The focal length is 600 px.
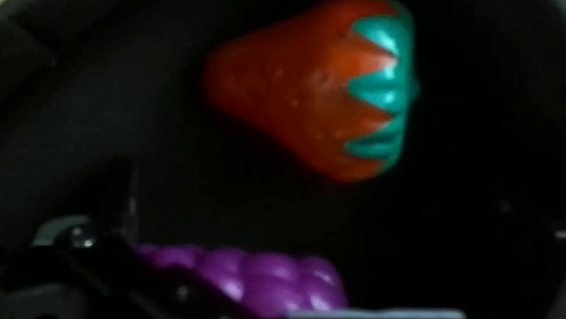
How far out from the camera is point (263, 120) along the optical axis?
15.1cm

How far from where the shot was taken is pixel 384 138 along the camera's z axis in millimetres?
143

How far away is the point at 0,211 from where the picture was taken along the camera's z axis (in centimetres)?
16.1

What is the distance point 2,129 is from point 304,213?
9.0 cm

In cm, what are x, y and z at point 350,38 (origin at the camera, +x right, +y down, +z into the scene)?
(1.5, -2.7, 13.8)

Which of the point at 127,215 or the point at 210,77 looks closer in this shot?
the point at 127,215

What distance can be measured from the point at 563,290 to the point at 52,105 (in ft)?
0.41

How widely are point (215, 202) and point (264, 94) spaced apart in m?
0.04

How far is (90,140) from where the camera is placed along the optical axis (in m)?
0.16

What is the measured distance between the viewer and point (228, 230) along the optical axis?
0.18 m

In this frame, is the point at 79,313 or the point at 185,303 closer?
the point at 185,303

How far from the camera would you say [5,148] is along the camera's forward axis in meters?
0.16

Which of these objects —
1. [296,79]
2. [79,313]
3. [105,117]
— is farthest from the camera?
[105,117]

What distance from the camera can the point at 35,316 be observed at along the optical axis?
109 mm

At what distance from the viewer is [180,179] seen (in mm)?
172

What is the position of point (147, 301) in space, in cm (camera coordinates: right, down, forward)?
(-2.0, 2.1, 9.0)

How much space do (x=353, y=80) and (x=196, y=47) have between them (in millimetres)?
51

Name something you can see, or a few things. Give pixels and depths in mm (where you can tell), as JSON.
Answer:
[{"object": "grape", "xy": [273, 281]}, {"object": "strawberry", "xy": [306, 85], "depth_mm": 141}]
